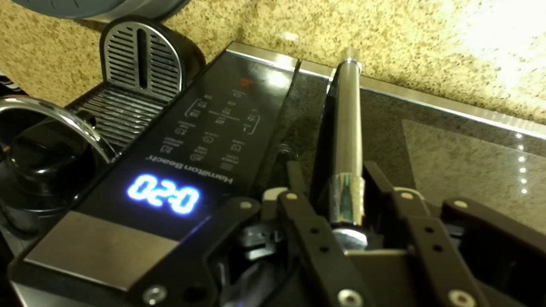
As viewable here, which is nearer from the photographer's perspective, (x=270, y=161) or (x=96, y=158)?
(x=270, y=161)

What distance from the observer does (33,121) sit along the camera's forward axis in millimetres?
254

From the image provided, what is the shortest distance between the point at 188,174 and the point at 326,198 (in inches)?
3.10

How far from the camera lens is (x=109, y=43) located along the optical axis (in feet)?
1.057

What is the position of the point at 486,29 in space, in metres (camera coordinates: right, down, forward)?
(0.202, -0.119, 0.299)

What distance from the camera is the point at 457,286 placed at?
7.3 centimetres

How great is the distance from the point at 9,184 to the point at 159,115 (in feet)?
0.434

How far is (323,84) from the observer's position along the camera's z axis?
0.978 feet

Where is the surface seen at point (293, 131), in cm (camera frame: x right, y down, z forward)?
(1.4, -1.7, 22.8)

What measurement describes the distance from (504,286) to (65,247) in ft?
0.539

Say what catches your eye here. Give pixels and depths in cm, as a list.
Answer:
- vertical silver handle [349,115]: 19.5 cm
- lit control panel [213,124]: 21.4 cm

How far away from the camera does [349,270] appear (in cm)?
7.8

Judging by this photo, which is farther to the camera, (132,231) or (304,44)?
(304,44)

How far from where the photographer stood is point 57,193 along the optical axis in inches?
9.49

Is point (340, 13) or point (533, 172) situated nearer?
point (533, 172)

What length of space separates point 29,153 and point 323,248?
24.4 cm

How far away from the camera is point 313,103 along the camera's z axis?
266mm

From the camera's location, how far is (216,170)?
181 mm
